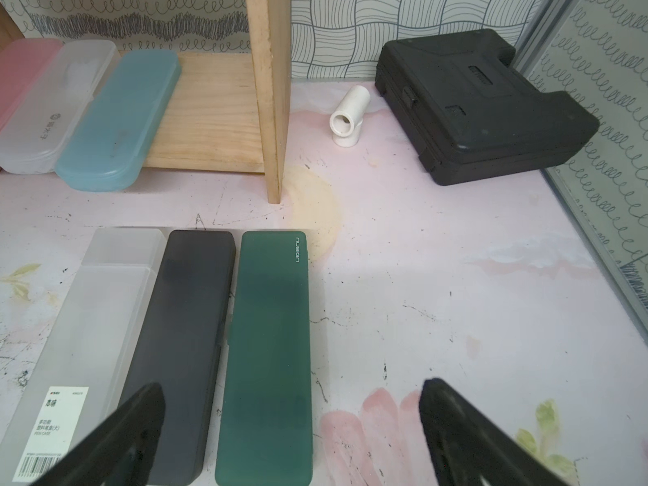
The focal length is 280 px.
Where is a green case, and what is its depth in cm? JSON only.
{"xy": [264, 452], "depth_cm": 19.6}
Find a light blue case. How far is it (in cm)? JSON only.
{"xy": [100, 162], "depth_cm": 26.4}
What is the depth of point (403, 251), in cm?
30.9
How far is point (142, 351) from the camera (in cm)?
23.8
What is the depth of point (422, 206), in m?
0.34
